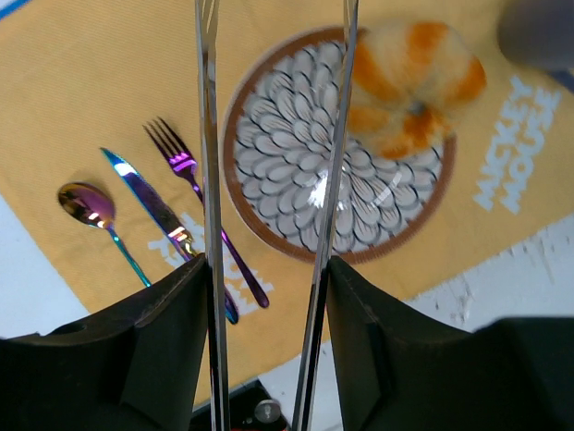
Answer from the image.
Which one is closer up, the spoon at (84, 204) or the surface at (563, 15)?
surface at (563, 15)
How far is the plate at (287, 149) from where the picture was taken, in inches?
13.2
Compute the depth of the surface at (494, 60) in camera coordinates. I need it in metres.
0.334
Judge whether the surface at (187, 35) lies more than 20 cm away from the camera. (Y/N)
Y
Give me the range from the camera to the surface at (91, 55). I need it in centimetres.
31.2
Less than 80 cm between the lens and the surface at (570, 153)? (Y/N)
Y
